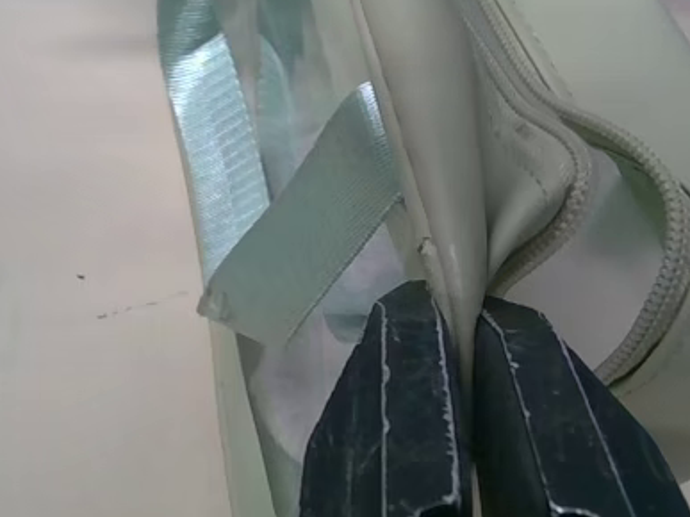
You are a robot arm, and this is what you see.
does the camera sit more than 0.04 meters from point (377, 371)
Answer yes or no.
Yes

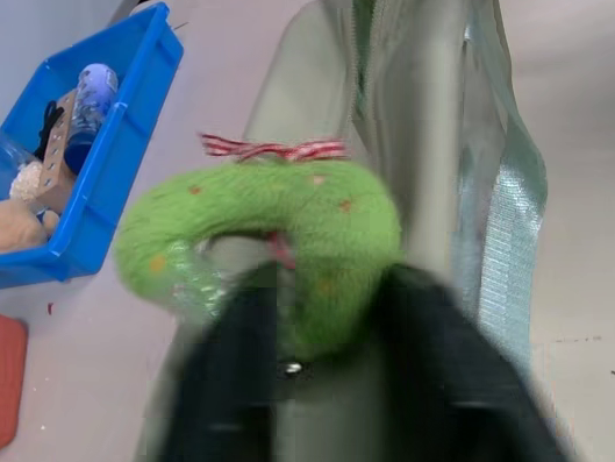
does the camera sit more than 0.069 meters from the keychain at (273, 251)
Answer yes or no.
Yes

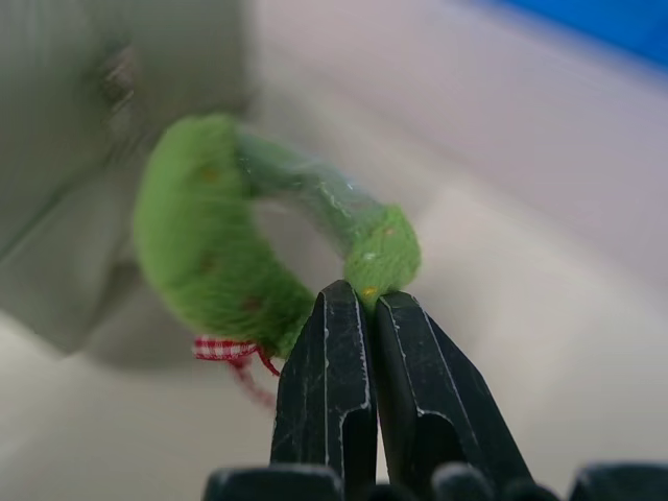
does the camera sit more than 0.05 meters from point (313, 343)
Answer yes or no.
Yes

